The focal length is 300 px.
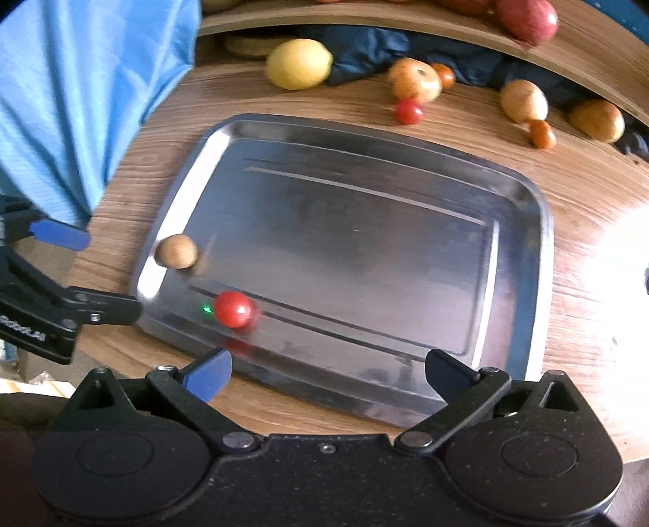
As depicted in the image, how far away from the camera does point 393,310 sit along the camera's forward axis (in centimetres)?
19.5

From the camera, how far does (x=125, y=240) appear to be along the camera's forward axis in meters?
0.232

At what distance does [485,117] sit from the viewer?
0.782ft

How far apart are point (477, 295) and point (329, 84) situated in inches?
9.60

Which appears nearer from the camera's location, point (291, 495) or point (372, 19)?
point (291, 495)

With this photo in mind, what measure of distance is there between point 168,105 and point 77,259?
8.20 inches

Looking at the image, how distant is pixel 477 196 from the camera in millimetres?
212

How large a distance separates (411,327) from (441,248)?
61 millimetres

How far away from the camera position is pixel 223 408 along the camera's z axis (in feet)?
0.607

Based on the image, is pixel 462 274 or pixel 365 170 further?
pixel 365 170

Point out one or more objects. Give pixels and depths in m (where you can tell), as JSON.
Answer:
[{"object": "red cherry tomato", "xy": [233, 309], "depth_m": 0.189}, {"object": "lemon", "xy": [299, 64], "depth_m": 0.228}, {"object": "steel tray", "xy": [535, 211], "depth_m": 0.192}, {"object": "small brown round fruit", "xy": [177, 251], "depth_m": 0.204}, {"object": "blue cloth", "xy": [81, 93]}]

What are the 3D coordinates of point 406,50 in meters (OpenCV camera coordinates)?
(0.080, -0.234, 0.239)

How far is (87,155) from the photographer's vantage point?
0.715 ft

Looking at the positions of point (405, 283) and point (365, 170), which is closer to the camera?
point (405, 283)

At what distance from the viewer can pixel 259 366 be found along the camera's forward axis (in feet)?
0.590

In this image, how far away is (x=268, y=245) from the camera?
0.713 ft

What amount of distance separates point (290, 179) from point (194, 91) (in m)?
0.206

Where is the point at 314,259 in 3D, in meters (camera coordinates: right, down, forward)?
(-0.010, -0.013, 0.211)
